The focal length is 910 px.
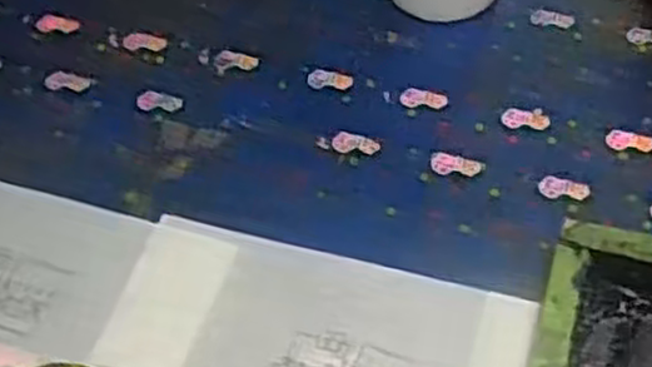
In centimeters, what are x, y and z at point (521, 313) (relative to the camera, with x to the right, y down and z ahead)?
(12.2, 8.1, 56.2)

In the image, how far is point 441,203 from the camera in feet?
2.034

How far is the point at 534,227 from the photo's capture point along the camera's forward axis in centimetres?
59.5

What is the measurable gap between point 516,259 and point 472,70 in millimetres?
164

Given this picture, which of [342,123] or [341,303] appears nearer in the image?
[341,303]

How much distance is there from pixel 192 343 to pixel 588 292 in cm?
24.9

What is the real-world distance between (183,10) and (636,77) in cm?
36.4

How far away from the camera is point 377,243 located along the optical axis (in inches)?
24.06

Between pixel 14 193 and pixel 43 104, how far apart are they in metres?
0.082

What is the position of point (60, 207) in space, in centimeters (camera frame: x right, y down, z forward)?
(-17.9, 1.5, 65.9)

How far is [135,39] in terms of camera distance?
740 millimetres

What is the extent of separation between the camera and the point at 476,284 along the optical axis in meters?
0.583

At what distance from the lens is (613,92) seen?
649 mm

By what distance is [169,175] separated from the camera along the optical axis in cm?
65.9

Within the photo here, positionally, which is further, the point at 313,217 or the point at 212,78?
the point at 212,78

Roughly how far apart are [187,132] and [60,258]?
121mm

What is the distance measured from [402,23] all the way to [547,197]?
199mm

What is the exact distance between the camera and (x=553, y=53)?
0.677m

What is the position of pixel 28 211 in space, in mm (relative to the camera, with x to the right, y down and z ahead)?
(-201, 17, 662)

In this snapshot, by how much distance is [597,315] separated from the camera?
0.551 metres
